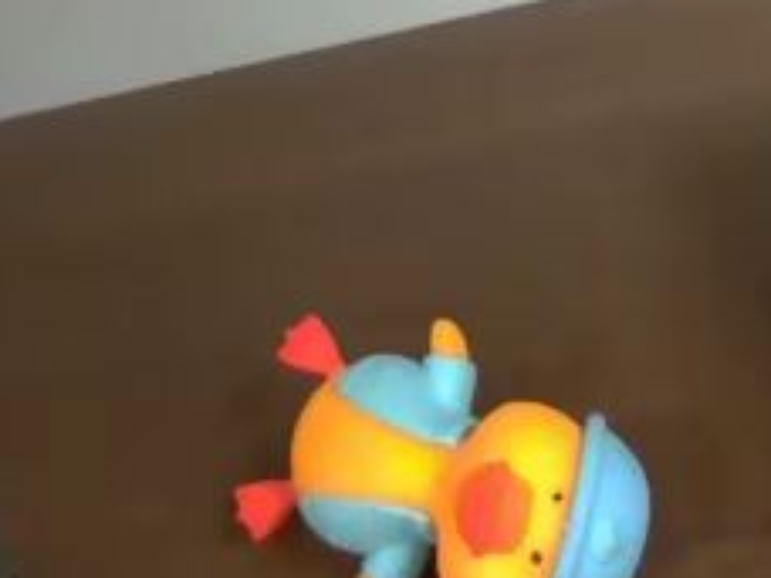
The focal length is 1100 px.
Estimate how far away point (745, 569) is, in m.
0.281
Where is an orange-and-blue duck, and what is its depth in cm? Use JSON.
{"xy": [505, 495], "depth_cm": 26.8}
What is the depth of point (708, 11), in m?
0.569
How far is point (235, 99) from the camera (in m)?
0.592
